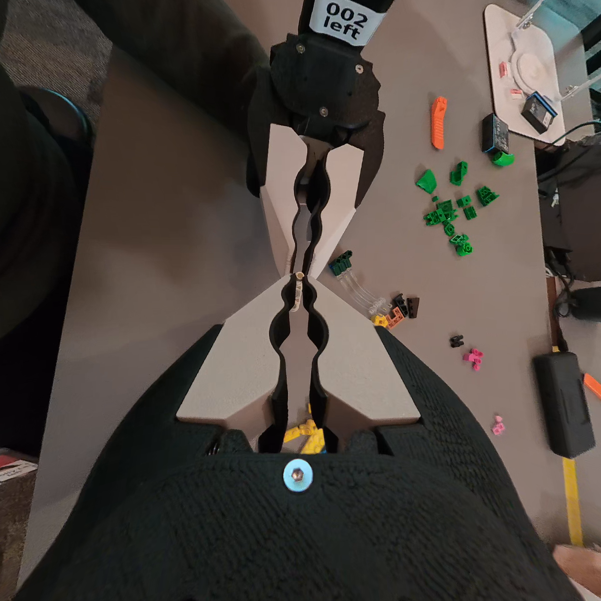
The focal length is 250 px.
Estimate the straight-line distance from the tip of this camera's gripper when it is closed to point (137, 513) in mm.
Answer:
123

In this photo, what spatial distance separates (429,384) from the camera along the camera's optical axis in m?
0.07

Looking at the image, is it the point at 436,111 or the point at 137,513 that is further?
the point at 436,111

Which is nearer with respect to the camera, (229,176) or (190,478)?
(190,478)

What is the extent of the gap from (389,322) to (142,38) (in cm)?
33.9

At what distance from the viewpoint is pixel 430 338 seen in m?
0.30

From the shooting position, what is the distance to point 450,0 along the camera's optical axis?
15.33 inches

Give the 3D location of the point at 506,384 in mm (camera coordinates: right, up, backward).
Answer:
(271, -110, -331)

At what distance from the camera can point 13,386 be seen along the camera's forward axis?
0.842 ft

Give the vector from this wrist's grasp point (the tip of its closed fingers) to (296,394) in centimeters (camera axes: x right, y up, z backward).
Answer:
(-0.4, -10.5, -9.1)

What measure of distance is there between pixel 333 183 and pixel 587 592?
523 mm

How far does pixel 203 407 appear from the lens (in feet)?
0.22

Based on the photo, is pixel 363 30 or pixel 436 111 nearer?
pixel 363 30

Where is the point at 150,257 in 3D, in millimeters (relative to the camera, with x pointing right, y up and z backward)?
(-131, 37, -219)

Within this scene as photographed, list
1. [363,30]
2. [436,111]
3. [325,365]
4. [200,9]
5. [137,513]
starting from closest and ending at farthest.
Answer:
[137,513] < [325,365] < [363,30] < [200,9] < [436,111]

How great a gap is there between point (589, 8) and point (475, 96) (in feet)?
10.67

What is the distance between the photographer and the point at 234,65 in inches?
8.05

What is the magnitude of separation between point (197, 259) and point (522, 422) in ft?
1.46

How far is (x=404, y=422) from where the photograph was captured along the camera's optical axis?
0.06m

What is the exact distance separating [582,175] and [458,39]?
0.31 m

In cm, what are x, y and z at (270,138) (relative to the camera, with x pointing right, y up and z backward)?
(-1.8, 10.0, -15.6)

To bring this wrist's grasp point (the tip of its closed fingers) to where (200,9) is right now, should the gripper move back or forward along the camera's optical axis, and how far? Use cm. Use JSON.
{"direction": "forward", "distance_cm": 3.8}

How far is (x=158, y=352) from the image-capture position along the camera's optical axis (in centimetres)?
21.2

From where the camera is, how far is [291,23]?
29.4cm

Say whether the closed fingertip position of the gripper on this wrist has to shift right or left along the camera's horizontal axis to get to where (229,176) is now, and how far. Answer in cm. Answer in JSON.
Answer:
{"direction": "left", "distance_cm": 7.0}

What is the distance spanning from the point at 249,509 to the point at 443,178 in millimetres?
411

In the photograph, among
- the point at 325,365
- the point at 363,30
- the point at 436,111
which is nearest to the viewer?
the point at 325,365
